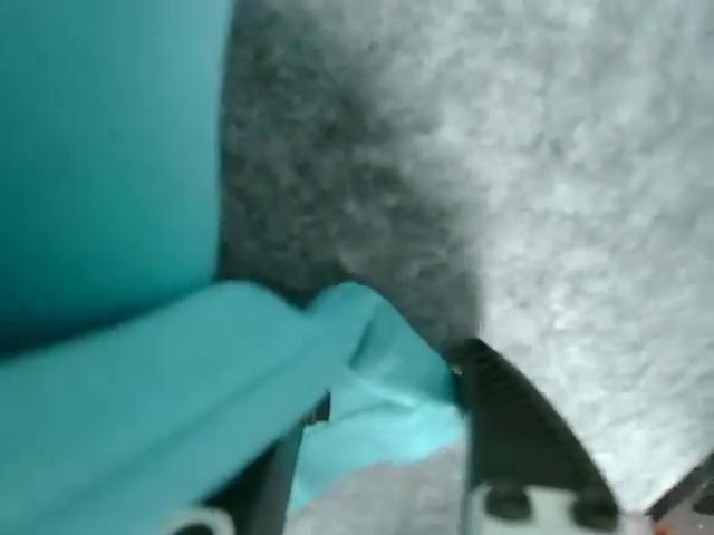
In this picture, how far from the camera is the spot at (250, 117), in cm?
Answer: Approximately 8.8cm.
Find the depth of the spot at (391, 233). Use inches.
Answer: 4.1in or so.
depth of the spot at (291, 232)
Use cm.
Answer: Looks like 10.1cm.
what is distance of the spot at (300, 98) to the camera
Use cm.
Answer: 8.7cm.
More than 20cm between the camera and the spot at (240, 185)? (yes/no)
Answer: no
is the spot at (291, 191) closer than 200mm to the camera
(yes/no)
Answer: yes
